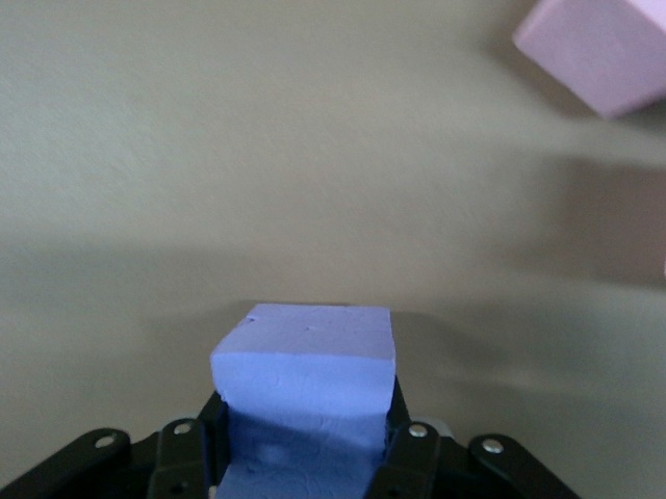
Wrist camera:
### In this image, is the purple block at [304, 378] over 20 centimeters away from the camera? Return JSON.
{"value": false}

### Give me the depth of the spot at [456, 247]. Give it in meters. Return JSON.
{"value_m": 0.208}

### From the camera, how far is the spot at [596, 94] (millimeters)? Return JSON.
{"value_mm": 195}

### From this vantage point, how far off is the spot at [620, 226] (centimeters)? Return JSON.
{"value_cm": 21.1}

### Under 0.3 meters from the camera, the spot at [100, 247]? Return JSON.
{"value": true}

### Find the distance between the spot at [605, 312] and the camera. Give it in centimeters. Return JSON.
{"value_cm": 21.3}

